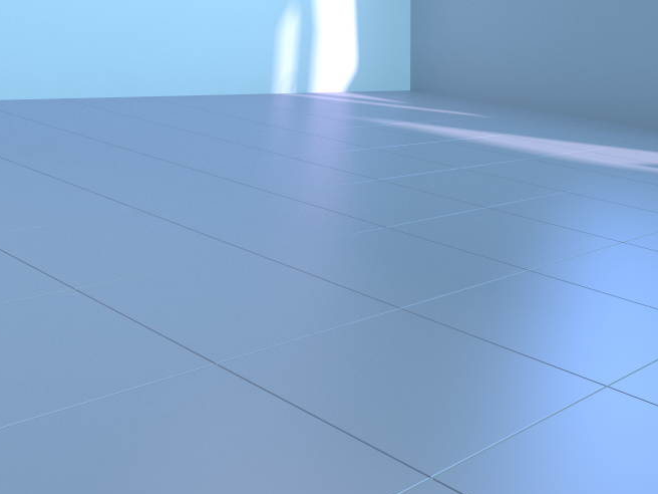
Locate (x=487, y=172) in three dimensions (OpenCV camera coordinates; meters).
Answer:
(0.48, -0.23, 2.71)

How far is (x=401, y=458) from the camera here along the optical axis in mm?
978

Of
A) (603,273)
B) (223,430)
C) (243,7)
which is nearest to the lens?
(223,430)

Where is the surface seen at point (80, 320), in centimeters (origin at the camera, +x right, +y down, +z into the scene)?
(-36, 11, 127)

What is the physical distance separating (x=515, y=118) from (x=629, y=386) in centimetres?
297

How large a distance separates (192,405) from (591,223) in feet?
4.54

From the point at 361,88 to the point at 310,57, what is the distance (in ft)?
1.37

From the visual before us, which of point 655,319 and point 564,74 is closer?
point 655,319

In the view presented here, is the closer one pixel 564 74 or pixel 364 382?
pixel 364 382

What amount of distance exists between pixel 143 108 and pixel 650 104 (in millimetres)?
2267

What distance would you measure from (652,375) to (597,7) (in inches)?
129

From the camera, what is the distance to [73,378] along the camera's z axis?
1.09 metres

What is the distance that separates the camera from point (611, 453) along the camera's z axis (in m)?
1.04

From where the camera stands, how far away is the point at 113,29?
3.62 meters

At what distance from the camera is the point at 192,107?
11.7 feet

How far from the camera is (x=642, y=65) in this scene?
13.4 feet

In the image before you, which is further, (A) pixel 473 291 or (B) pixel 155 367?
(A) pixel 473 291

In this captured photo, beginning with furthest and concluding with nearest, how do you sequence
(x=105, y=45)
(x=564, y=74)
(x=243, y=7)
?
1. (x=564, y=74)
2. (x=243, y=7)
3. (x=105, y=45)

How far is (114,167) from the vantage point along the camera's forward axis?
233 cm

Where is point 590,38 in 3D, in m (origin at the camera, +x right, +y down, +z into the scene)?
(1.22, -0.98, 4.24)

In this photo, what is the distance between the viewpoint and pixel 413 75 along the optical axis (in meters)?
4.96

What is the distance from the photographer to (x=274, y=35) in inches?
166

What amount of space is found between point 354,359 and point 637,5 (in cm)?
337
